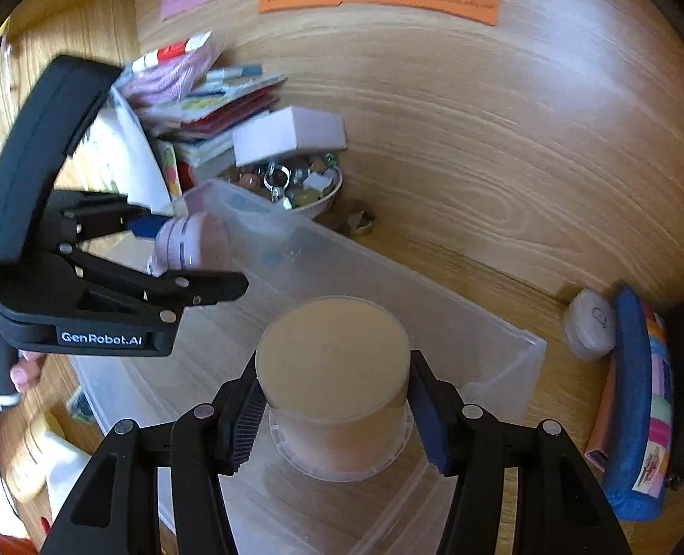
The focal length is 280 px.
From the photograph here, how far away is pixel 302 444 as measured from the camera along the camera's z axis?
97 mm

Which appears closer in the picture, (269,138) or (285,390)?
(285,390)

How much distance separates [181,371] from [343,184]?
214 millimetres

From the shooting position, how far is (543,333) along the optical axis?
192mm

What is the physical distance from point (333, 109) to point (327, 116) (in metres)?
0.021

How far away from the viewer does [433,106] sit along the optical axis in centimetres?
17.5

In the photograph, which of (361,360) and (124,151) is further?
(124,151)

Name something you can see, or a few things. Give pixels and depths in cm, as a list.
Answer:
- beige lidded tub [333,363]: 9.7 cm

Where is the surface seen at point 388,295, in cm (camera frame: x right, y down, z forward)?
(2.5, 0.9, 15.1)

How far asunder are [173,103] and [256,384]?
0.224 meters

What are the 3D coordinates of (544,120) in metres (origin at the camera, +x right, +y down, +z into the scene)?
(0.140, -0.110, 0.135)

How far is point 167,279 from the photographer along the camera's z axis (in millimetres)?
120

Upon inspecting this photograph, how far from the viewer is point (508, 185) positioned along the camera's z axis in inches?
7.25

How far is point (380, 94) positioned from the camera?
0.187 meters

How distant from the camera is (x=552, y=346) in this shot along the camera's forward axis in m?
0.183

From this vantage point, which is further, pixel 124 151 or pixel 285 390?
pixel 124 151

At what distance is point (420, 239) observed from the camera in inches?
10.22

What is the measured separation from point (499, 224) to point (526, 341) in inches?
5.24
